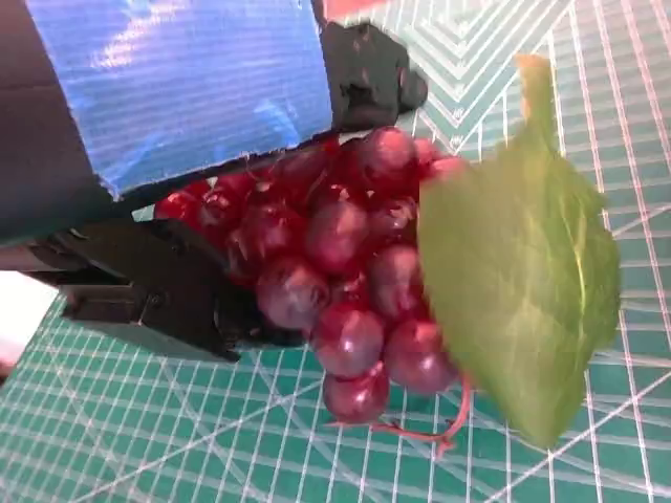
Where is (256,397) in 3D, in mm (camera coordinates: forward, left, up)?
(143, 27, -50)

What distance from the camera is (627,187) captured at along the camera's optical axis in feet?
0.42

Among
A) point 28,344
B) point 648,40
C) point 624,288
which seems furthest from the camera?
point 28,344

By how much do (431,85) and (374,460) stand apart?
0.16m

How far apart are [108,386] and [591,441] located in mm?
180

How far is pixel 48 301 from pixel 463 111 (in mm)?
246

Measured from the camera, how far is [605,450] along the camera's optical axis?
95mm

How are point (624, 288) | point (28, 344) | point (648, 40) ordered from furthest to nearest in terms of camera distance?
1. point (28, 344)
2. point (648, 40)
3. point (624, 288)

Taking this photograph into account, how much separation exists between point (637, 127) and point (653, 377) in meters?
0.09

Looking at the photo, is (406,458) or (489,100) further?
(489,100)

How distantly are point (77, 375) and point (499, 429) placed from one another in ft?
0.60

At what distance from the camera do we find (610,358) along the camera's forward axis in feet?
0.34

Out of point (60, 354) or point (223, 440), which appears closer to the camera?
point (223, 440)

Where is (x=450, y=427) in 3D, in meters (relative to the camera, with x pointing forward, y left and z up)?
(0.111, -0.031, -0.047)

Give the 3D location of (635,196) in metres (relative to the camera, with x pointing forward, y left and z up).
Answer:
(0.125, -0.092, 0.018)

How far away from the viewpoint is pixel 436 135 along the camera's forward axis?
0.17 metres

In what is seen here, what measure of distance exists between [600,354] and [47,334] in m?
0.25

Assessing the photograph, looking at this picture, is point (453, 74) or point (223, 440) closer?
point (223, 440)

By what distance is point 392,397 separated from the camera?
0.12 metres

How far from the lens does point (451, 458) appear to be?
107 mm

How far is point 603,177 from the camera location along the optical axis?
5.21 inches

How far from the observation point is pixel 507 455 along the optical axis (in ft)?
0.34

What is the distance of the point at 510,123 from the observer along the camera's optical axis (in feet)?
0.53
